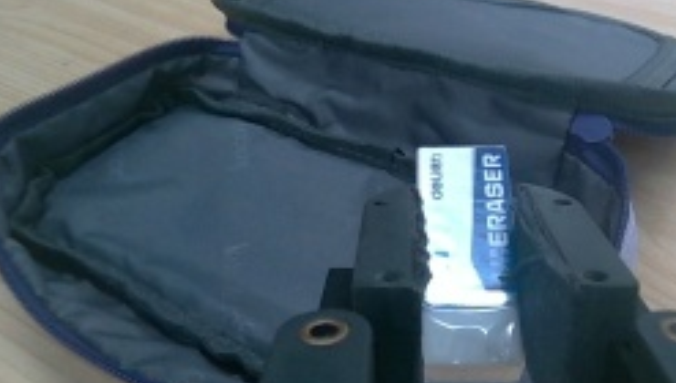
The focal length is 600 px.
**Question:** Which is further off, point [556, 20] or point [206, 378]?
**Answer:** point [556, 20]

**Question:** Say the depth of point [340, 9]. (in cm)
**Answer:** 27.2

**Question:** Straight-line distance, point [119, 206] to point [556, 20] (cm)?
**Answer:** 19.3

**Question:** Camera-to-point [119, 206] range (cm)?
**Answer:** 23.6

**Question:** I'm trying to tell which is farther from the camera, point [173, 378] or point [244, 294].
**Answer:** point [244, 294]

